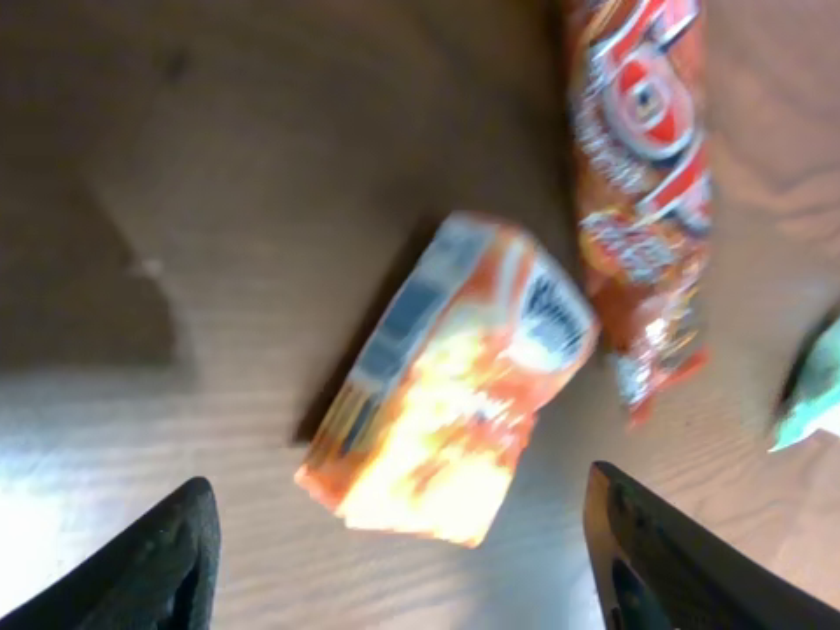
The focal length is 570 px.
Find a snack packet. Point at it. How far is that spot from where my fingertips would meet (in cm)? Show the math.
Where the fingertips would meet: at (387, 521), depth ≈ 9.5 cm
Snack packet: at (476, 349), depth ≈ 12.7 cm
Forward = object depth − fingertip depth = 12.7 − 9.5 = 3.2 cm
Right of the fingertips ≈ 2.0 cm
Down from the fingertips ≈ -2.7 cm
Total distance = √(forward² + right² + down²) = √(3.2² + 2.0² + (-2.7)²) = 4.6 cm
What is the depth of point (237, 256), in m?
0.11
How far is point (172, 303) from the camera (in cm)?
10.7
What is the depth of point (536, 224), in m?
0.17
